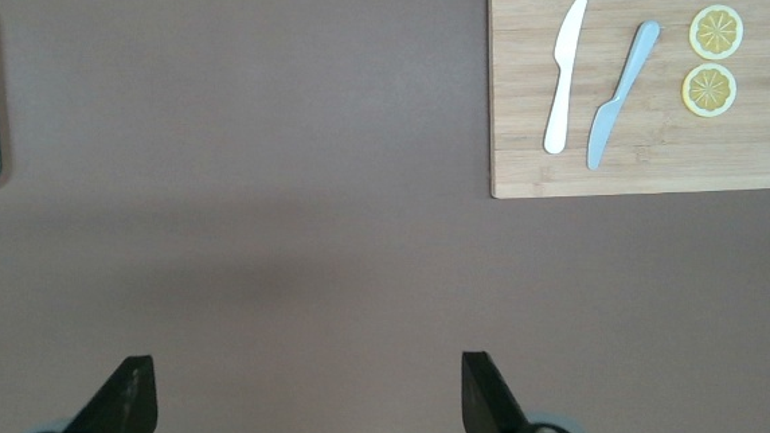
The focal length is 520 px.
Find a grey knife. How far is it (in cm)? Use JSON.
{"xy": [622, 94], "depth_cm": 57.3}
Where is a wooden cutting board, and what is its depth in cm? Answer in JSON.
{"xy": [622, 163], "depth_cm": 58.3}
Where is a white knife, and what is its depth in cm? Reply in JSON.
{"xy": [565, 74], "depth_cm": 57.1}
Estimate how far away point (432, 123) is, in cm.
59.3
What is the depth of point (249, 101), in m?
0.592
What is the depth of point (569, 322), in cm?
60.9
